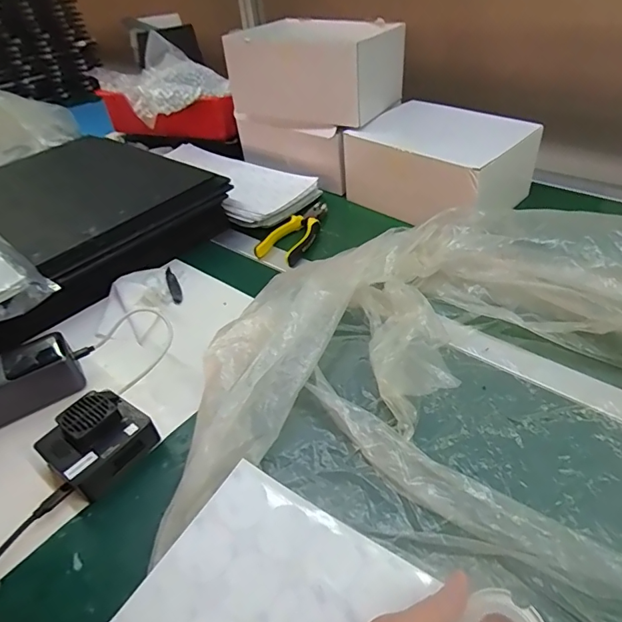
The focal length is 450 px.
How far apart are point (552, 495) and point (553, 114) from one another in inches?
64.49

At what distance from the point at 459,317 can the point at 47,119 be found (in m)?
0.947

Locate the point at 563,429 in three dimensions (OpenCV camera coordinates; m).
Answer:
(0.236, 0.110, 0.406)

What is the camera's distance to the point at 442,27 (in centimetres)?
174.7

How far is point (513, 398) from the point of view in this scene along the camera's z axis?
0.437 m

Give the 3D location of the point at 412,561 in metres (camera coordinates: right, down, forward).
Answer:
(0.078, 0.190, 0.341)

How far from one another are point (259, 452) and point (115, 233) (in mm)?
364

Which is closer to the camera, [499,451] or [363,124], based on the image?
[499,451]

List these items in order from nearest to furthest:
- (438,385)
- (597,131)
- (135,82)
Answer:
(438,385), (135,82), (597,131)

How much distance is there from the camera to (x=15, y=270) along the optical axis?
53.9 centimetres

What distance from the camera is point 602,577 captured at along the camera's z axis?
30.7 centimetres

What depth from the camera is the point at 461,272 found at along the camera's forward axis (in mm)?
534

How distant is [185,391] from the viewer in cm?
50.2

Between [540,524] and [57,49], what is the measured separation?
155.9 centimetres

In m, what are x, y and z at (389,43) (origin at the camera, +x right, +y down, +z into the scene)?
(0.126, -0.424, 0.703)

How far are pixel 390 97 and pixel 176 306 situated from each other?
51.0 centimetres

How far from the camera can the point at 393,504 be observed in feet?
1.226

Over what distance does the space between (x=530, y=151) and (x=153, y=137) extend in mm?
718

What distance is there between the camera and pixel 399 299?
0.517m

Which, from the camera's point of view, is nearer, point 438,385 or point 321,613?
point 321,613

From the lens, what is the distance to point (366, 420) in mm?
417

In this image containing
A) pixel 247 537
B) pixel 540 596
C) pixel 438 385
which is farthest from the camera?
pixel 438 385

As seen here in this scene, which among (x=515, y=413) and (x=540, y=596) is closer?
(x=540, y=596)
